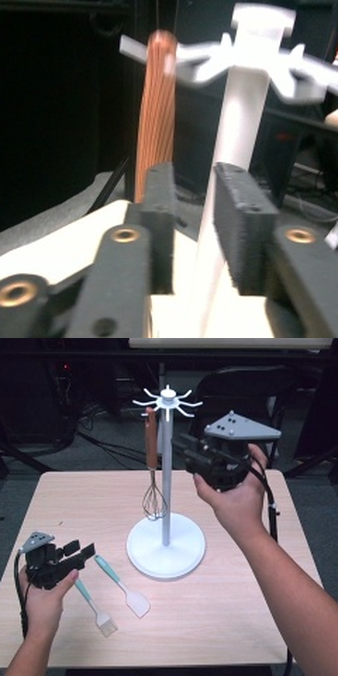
Q1. Tell me the distance between the camera and the brown wooden handle at [155, 106]. A rough figure will do.
A1. The brown wooden handle at [155, 106] sits 14 centimeters from the camera.

Q2. For the log: distance between pixel [82, 119] and the brown wooden handle at [155, 106]? A rough figure will do.
A2. Measured in 3D, the distance from pixel [82, 119] to the brown wooden handle at [155, 106] is 151 centimeters.

Q3. I need to know: is pixel [303, 151] over 90 centimeters from the camera?
A3. yes

Q4. What is the distance between the camera and pixel [82, 119]? A rough figure will do.
A4. From the lens, pixel [82, 119] is about 156 centimeters away.

Q5. Which lies at a shorter distance from the camera: pixel [41, 52] or pixel [258, 216]?
A5. Of pixel [41, 52] and pixel [258, 216], the one in front from the camera's view is pixel [258, 216].

Q6. What's the range from the camera to pixel [171, 252]? A rough figure will do.
A6. The range from the camera to pixel [171, 252] is 8 centimeters.

